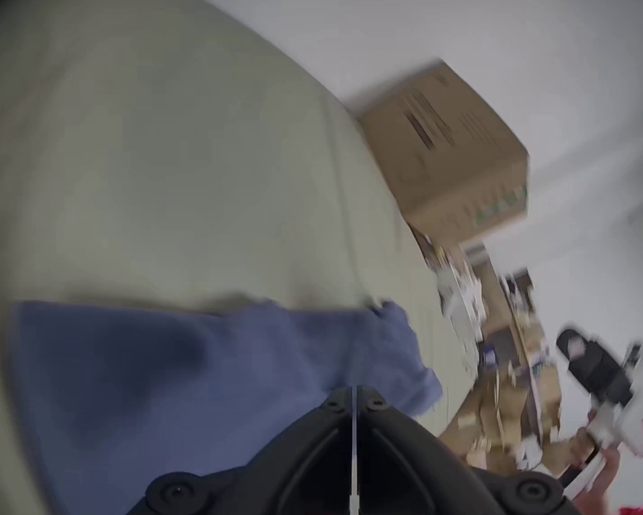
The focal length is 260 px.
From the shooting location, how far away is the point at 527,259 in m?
2.31

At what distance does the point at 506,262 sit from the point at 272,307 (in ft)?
10.27

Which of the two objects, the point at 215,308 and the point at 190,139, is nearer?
the point at 215,308

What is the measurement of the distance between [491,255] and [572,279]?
1056 mm

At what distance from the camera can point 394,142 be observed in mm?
937

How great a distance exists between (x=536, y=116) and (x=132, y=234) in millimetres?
1989

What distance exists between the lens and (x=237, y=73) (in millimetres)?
400

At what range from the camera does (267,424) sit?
0.16 metres

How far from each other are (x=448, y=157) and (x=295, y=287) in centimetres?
78.7

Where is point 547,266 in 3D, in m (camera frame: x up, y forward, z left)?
(-0.035, 2.160, -2.567)

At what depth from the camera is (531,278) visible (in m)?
2.26

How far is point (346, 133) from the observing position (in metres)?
0.78

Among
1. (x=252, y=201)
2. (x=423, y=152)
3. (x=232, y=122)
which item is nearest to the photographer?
(x=252, y=201)

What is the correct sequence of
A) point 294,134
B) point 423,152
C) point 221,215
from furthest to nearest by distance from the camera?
point 423,152
point 294,134
point 221,215

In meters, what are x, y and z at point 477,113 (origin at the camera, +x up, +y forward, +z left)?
(0.543, 0.725, -0.539)

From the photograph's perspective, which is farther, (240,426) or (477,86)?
(477,86)

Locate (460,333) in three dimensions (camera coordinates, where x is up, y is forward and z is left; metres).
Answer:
(-0.258, 0.770, -0.481)

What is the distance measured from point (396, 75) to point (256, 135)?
929mm

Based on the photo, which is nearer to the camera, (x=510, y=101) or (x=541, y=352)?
(x=510, y=101)

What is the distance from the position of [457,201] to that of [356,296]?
653mm

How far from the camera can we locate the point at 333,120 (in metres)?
0.73

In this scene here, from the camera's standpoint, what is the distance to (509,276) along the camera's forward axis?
7.938ft

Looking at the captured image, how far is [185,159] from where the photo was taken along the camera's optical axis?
0.23 meters
